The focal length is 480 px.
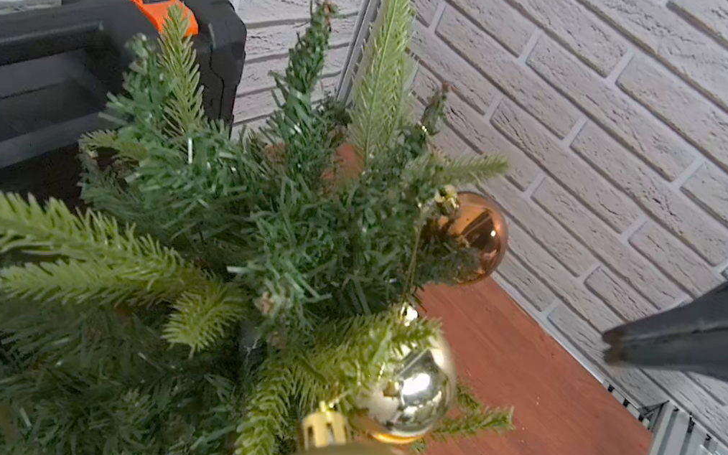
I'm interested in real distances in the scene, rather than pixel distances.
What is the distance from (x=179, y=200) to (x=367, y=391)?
0.10 meters

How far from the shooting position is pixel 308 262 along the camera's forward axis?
17.7 cm

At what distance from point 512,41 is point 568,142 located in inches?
6.15

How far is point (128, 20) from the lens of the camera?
0.36 meters

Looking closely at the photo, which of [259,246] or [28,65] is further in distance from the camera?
[28,65]

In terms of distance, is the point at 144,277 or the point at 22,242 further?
the point at 144,277

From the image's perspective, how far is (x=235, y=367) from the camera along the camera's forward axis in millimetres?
255

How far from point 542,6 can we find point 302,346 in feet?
2.16

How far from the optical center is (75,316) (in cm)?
22.2

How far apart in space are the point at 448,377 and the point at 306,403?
6.4 cm

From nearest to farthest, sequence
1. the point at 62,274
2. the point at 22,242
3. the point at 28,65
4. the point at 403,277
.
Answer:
the point at 22,242
the point at 62,274
the point at 403,277
the point at 28,65

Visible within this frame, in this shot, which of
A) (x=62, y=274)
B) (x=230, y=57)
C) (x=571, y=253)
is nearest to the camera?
(x=62, y=274)

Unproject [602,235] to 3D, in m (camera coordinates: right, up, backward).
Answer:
(0.358, -0.017, -0.745)

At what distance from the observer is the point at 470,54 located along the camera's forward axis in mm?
794

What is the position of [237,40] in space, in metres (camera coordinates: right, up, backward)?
(-0.106, 0.140, -0.429)

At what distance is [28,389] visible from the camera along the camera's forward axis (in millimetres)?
229

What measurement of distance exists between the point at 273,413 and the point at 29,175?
9.74 inches

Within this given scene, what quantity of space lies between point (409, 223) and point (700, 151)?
0.62 m

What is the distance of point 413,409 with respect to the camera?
19.7cm

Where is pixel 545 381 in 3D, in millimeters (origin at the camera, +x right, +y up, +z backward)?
(263, -212, -683)

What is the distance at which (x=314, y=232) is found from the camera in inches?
7.28

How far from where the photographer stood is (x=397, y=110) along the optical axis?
27.9 centimetres
